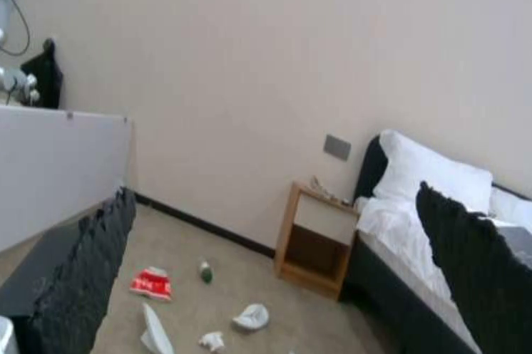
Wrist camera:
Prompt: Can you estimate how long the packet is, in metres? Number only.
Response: 0.15

